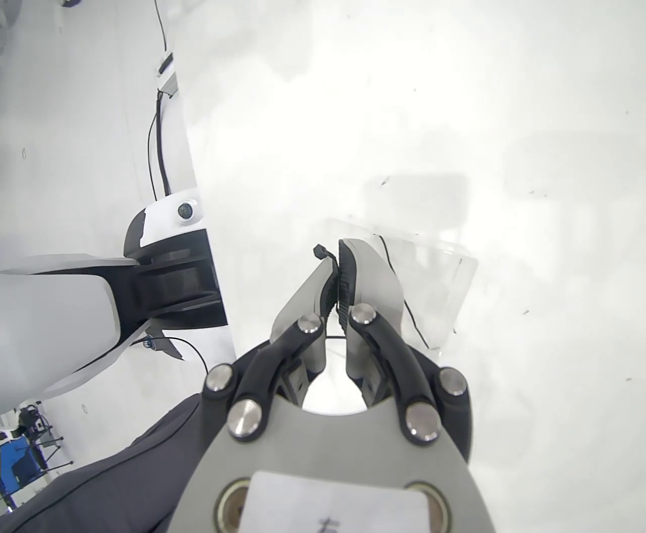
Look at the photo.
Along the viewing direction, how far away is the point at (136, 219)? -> 90.4 cm
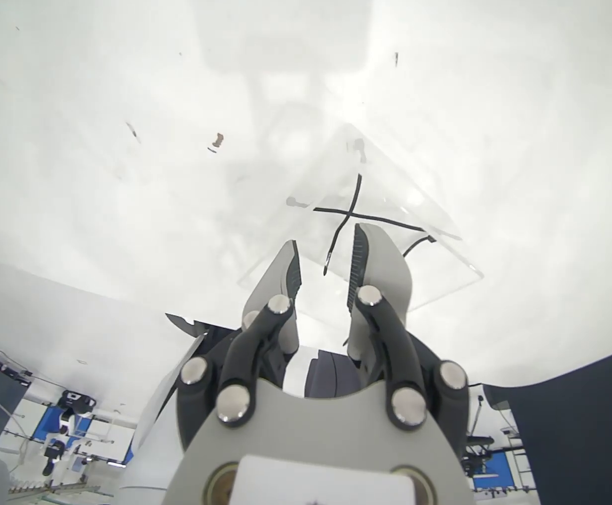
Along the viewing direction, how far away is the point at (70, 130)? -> 11.6 cm
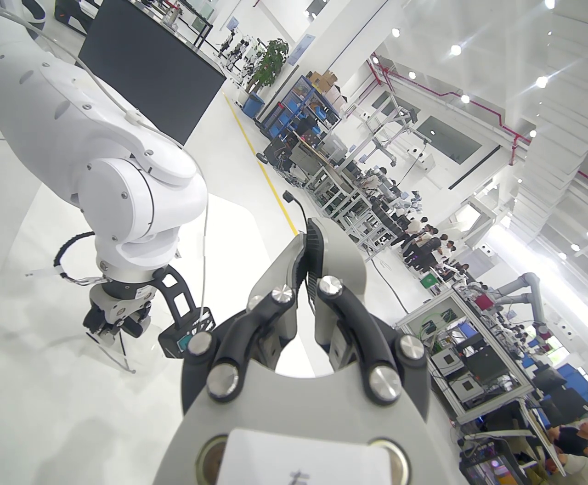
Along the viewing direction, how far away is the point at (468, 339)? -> 271.2 cm
